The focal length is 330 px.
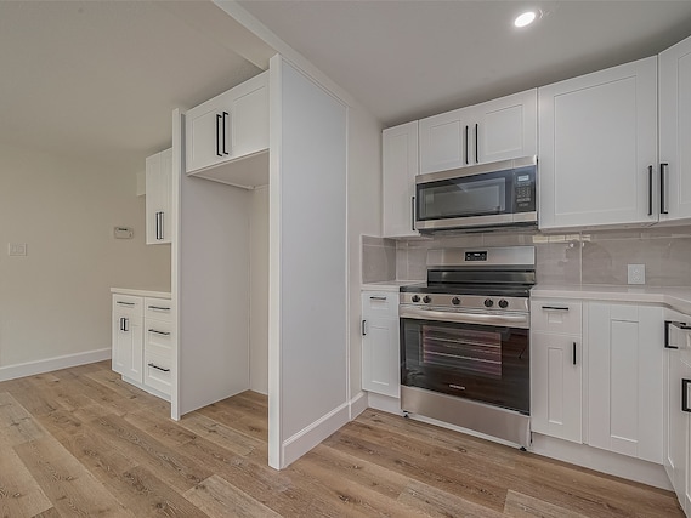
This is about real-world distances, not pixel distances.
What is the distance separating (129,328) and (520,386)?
10.6 feet

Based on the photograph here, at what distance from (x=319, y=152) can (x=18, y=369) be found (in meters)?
3.85

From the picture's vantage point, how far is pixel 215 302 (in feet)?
8.97

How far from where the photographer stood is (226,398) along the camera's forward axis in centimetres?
281

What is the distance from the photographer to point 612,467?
6.01 feet

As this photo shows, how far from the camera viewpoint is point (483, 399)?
6.86 ft

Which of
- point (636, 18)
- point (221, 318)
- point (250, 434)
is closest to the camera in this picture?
point (636, 18)

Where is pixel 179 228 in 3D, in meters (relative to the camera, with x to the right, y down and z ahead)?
(-1.26, -0.23, 2.45)

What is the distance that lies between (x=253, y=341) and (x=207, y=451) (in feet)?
3.71

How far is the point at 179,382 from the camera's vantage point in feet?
7.92

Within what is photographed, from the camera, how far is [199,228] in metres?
2.61

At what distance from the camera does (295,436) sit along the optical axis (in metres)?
1.91

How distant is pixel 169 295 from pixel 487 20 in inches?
110

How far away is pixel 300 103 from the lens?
1969 mm

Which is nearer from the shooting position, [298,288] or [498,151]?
[298,288]

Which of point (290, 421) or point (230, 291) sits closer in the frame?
point (290, 421)

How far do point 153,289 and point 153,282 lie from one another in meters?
1.62

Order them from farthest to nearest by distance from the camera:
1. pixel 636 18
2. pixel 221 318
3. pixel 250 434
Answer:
1. pixel 221 318
2. pixel 250 434
3. pixel 636 18

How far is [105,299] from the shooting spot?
4.01 meters

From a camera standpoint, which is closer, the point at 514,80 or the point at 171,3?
the point at 171,3

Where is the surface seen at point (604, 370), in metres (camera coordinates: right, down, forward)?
(1.34, 0.58, 1.80)

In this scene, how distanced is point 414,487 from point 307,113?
214 cm

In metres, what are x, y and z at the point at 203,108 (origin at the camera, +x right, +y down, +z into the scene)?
(-1.04, -1.09, 2.37)
